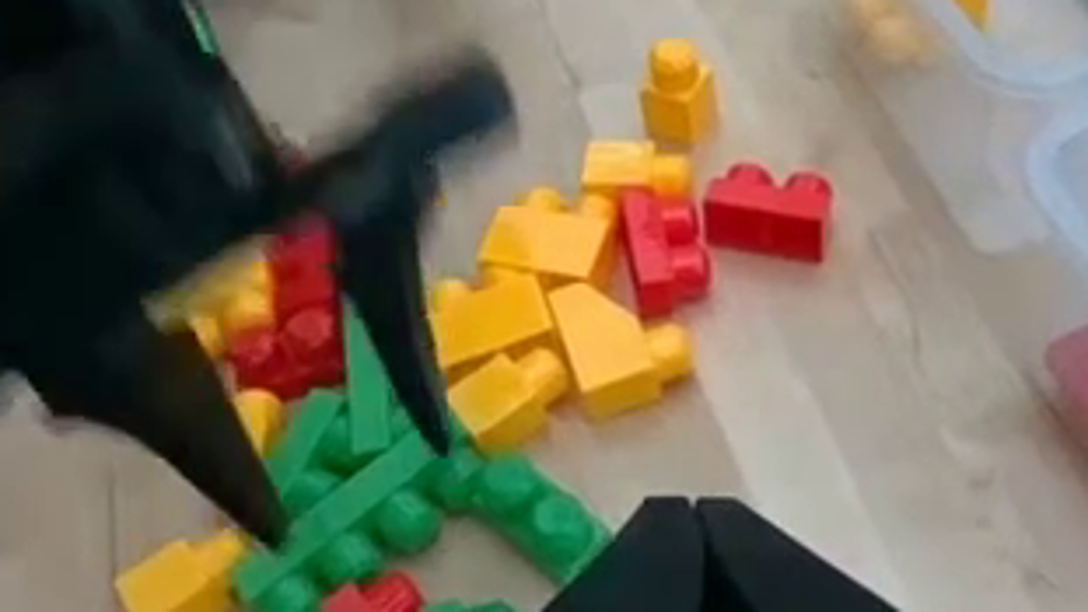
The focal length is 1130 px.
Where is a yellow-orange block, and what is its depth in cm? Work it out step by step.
Location: (631, 361)
Edge pixels: (610, 298), (645, 404)
Size in the image = √((645 − 610)² + (404 − 298)²) = 112 px
Physical size ≈ 5.6 cm
Distance = focal length × physical size ÷ size in the image = 1130 × 5.6 ÷ 112 = 56.5 cm
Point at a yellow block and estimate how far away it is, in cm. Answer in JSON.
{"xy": [173, 589], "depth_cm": 51.8}
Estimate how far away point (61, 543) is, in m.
0.574
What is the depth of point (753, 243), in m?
0.600
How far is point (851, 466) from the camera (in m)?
0.531
